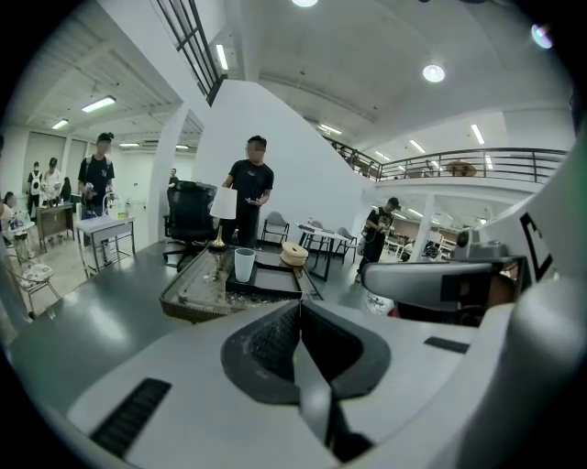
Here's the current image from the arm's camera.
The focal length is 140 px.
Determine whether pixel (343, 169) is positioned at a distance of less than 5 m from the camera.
Yes.

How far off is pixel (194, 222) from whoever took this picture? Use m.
Somewhere near 1.758 m.

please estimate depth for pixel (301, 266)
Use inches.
It's 34.3 in away.

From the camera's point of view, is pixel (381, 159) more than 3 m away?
Yes.

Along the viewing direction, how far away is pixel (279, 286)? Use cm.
Depth: 59.4 cm.

